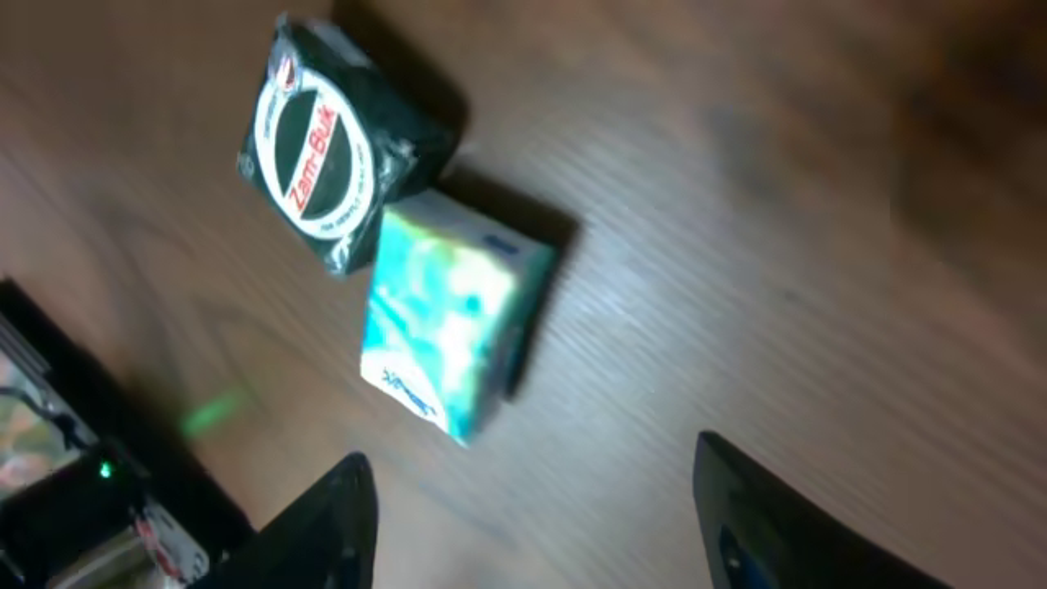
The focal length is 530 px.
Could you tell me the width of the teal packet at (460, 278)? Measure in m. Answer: 0.05 meters
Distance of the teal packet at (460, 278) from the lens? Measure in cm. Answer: 16 centimeters
